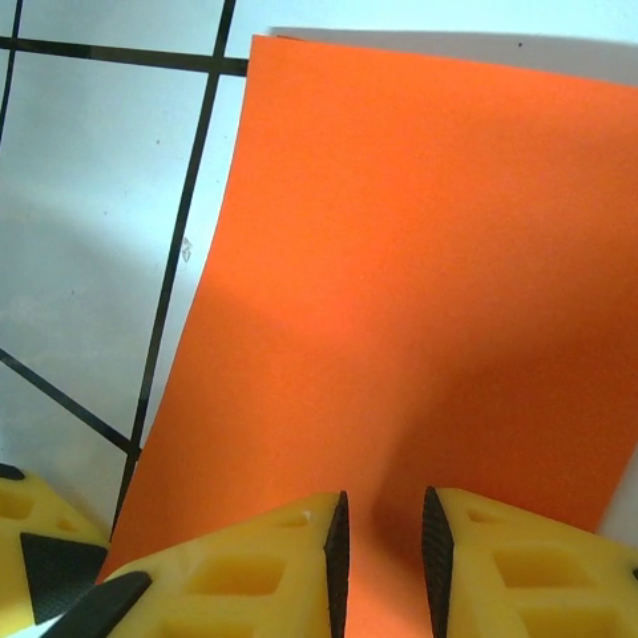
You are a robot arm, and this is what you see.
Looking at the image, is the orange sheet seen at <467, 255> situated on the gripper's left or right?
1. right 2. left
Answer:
1
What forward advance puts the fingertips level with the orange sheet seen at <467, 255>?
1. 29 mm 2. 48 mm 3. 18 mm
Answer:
3
